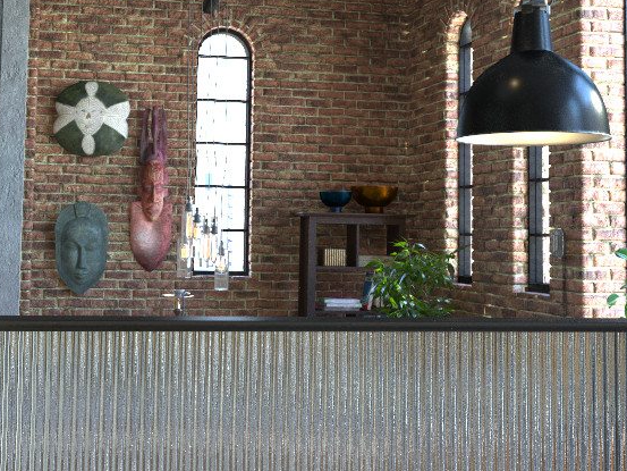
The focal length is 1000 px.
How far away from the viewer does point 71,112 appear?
6.58 metres

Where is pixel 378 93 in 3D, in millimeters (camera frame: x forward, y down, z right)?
(7338, -1037, 467)

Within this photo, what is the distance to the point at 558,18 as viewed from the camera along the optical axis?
17.6ft

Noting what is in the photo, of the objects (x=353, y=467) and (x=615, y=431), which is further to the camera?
(x=615, y=431)

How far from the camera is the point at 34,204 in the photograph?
6639mm

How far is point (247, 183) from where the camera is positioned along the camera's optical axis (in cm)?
715

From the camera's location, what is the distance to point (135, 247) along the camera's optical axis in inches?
268

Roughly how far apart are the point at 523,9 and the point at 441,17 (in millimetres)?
3309

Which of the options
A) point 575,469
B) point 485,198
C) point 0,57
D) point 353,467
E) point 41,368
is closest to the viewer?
point 41,368

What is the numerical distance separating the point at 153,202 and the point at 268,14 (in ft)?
5.28

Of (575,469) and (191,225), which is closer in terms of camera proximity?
(575,469)

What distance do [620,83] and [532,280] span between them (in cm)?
125

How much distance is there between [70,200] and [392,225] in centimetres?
225

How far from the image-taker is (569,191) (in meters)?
5.26

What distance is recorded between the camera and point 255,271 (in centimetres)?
709

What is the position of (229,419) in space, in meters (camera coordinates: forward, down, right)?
(0.98, 0.18, -0.08)

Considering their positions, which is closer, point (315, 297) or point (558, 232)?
point (558, 232)

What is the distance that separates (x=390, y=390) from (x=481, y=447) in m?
0.11

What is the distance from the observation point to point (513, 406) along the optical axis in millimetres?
1069

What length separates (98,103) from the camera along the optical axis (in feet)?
21.7

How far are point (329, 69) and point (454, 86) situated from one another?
0.96m

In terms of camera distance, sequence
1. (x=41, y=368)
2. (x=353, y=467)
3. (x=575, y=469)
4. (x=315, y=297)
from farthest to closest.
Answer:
1. (x=315, y=297)
2. (x=575, y=469)
3. (x=353, y=467)
4. (x=41, y=368)

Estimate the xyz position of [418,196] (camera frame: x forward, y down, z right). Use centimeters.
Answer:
(717, -28, 74)
